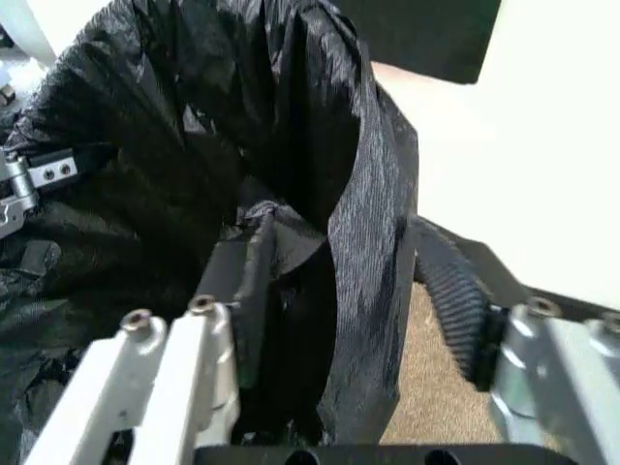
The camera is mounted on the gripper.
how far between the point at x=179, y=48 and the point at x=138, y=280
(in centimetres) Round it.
Around 13 cm.

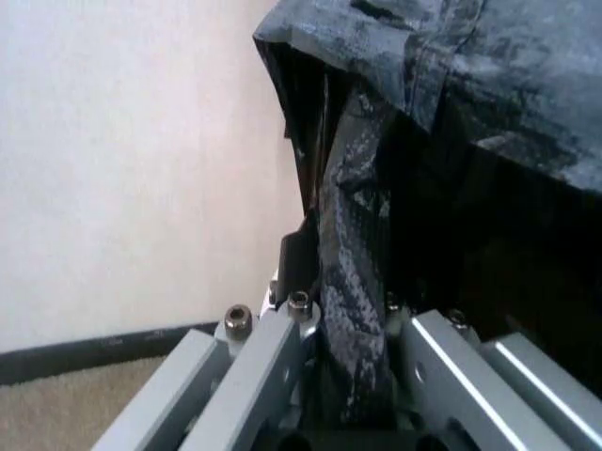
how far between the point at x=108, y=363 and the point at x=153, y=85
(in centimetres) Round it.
Around 38 cm.

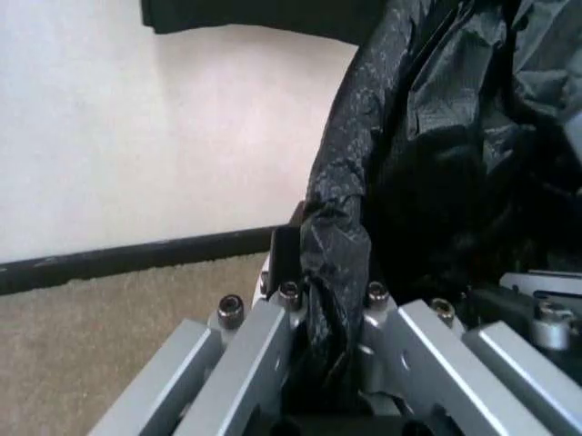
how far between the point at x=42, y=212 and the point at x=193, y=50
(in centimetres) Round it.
Around 28 cm.

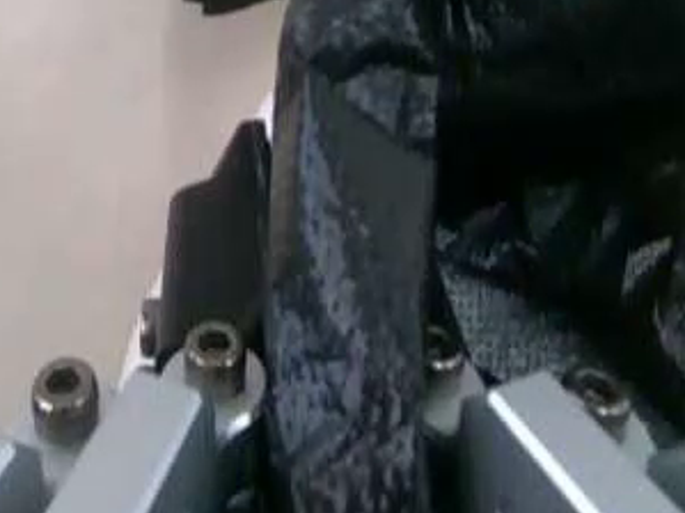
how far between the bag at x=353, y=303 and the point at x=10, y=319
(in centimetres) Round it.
Around 41 cm.

